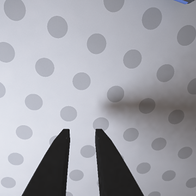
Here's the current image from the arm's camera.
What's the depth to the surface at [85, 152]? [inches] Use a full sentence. The distance from the camera to the surface at [85, 152] comes out to 7.9 inches.
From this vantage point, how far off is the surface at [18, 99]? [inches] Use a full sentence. The distance from the camera to the surface at [18, 99] is 6.5 inches.
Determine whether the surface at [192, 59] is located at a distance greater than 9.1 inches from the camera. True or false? false
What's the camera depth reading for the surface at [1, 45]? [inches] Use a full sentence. As far as I can tell, the surface at [1, 45] is 5.7 inches from the camera.
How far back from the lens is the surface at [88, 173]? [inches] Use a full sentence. The distance from the camera to the surface at [88, 173] comes out to 8.3 inches.
